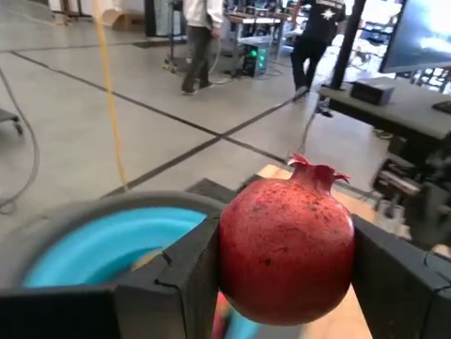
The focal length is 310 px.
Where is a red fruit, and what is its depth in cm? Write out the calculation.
Location: (285, 221)
Edge pixels: (220, 241), (353, 239)
Apparent span = √((353 − 220)² + (241 − 239)²) = 133 px
Physical span ≈ 4.0 cm
Distance from the camera = focal length × physical span / apparent span = 310 × 4.0 / 133 = 9.3 cm
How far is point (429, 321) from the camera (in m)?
0.06
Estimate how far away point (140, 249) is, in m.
0.31
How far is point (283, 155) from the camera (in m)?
2.77
